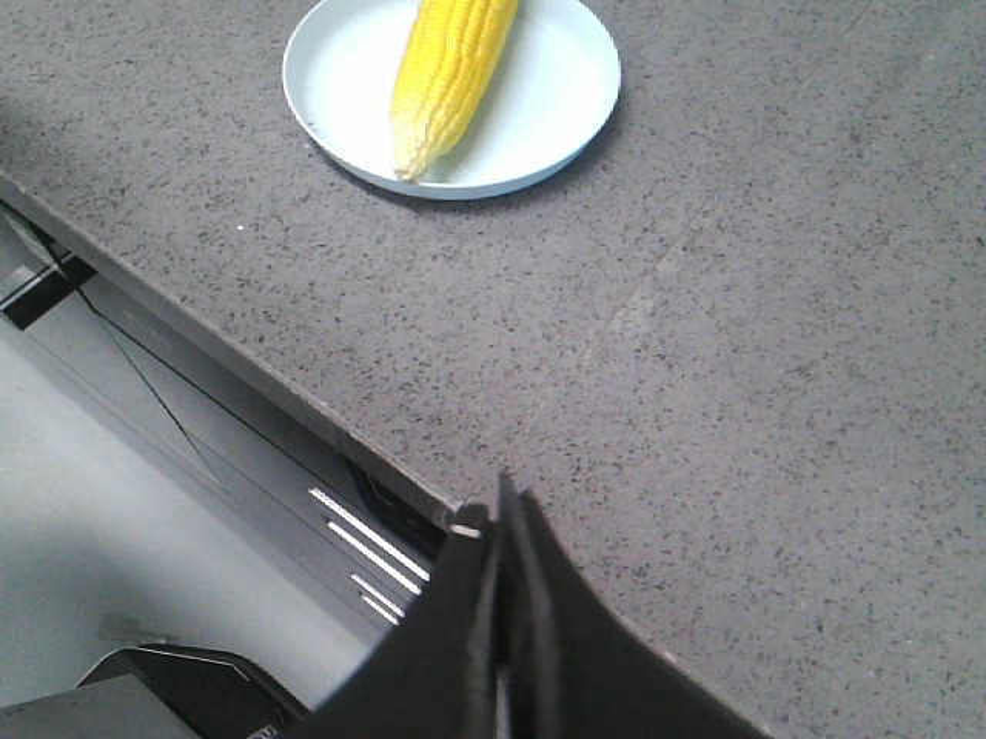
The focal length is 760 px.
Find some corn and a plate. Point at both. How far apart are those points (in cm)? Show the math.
Corn: pixel (456, 39), depth ≈ 38.6 cm
Plate: pixel (549, 100), depth ≈ 43.0 cm
Offset across the image ≈ 5.3 cm
Depth offset = 43.0 − 38.6 = 4.4 cm
Straight-line distance = √(offset across the image² + depth offset²) = √(5.3² + 4.4²) = 6.9 cm
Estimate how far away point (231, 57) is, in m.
0.446
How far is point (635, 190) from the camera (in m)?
0.402
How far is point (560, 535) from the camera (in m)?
0.304
